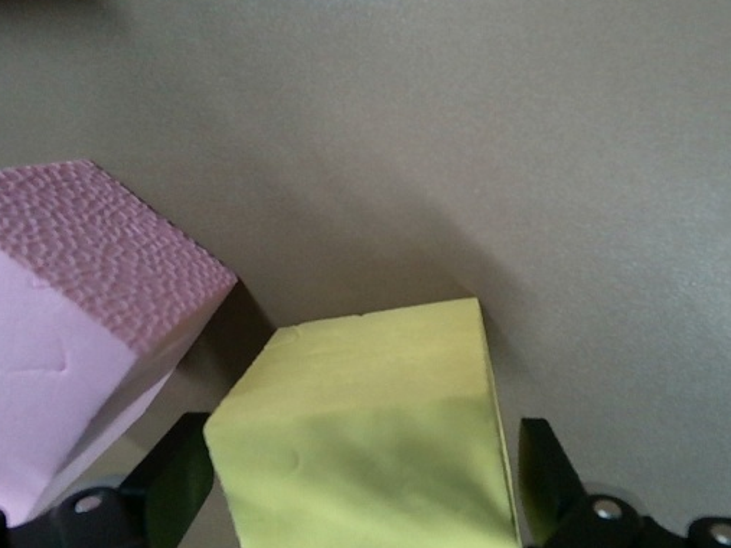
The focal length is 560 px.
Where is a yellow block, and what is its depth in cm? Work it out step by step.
Position in the image: (356, 444)
Edge pixels: (220, 478), (502, 434)
Size in pixels = sqrt((502 - 220)**2 + (478 - 434)**2) = 285 px
Real size ~ 6.3 cm
Depth = focal length * real size / size in pixels = 560 * 6.3 / 285 = 12.4 cm
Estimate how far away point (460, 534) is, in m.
0.120
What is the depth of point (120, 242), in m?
0.148
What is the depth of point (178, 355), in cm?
17.2
